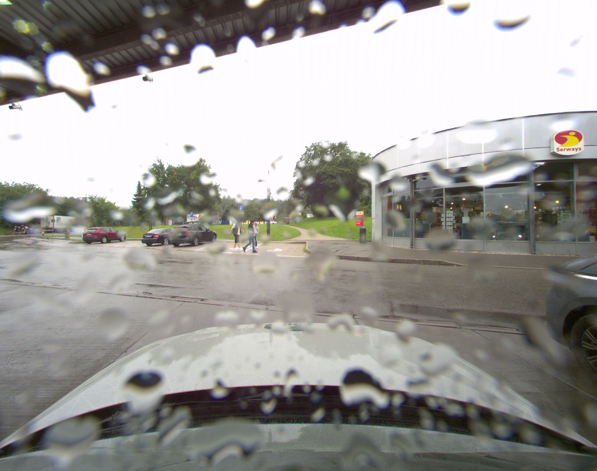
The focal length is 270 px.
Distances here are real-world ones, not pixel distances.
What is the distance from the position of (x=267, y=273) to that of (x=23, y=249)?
65.5 meters

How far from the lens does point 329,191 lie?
4440 centimetres

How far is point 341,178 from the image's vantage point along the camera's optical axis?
41.7m

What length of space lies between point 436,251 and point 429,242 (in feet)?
4.59

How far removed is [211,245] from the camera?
794 inches

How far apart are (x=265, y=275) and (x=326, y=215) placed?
39.4 metres

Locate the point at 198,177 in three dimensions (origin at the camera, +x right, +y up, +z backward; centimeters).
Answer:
(-1867, 1058, -4877)

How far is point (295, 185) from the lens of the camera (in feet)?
148

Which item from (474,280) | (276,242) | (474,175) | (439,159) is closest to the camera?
(474,280)

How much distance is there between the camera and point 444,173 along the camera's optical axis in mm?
12895

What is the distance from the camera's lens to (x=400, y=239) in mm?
15201

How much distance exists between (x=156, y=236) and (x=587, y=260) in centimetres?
2284

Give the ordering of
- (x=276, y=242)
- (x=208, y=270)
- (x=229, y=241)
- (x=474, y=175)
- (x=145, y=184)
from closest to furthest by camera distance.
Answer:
(x=208, y=270) → (x=474, y=175) → (x=276, y=242) → (x=229, y=241) → (x=145, y=184)

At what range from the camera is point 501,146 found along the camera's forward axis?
37.4 ft

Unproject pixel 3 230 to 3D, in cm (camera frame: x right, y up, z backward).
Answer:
(-5818, 100, -5033)

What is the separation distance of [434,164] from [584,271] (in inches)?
443

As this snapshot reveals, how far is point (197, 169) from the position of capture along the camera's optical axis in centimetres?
5322

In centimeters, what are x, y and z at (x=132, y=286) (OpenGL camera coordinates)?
(-413, -124, -659)

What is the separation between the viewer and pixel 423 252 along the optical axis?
38.8ft

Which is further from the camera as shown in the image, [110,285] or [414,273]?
[414,273]

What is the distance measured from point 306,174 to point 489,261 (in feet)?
111

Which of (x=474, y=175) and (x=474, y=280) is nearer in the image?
(x=474, y=280)
